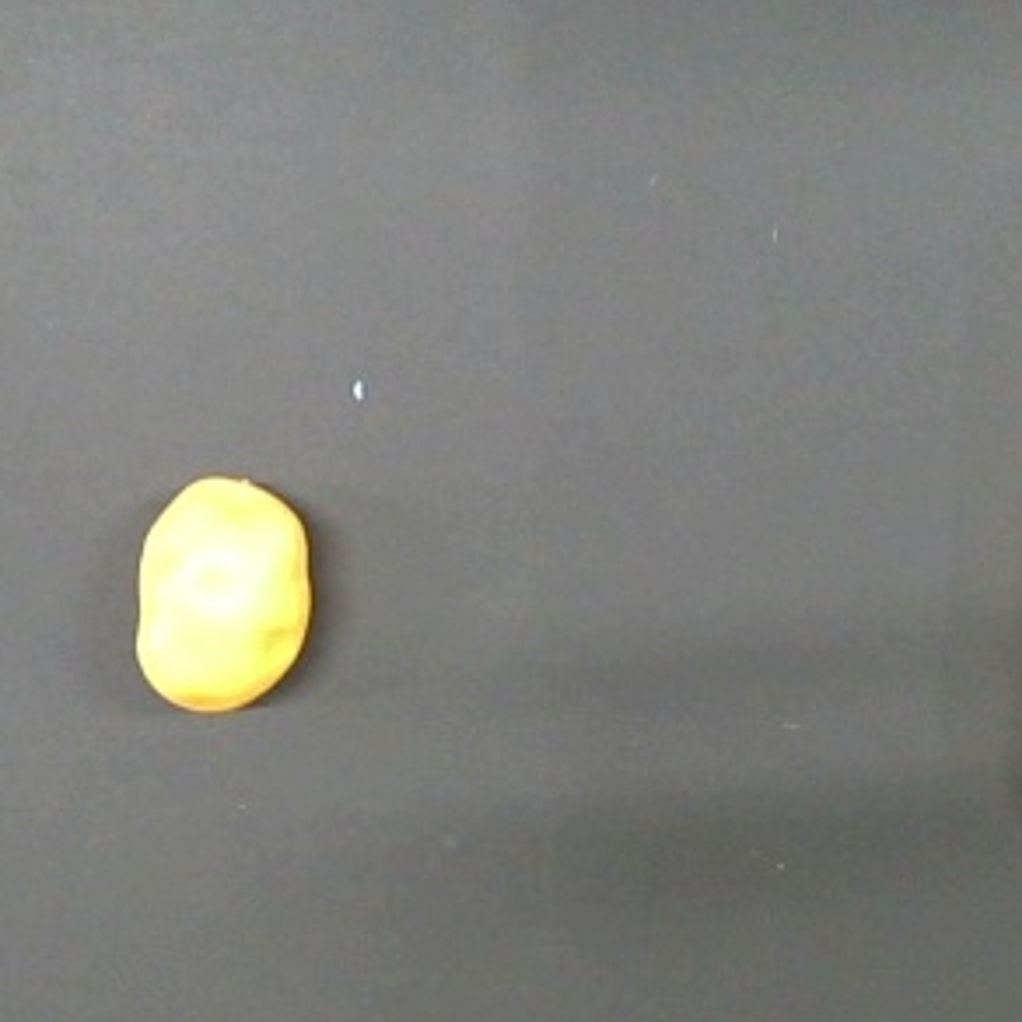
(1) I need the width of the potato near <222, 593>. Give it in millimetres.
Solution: about 69 mm
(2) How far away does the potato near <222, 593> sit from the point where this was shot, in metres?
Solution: about 0.525 m
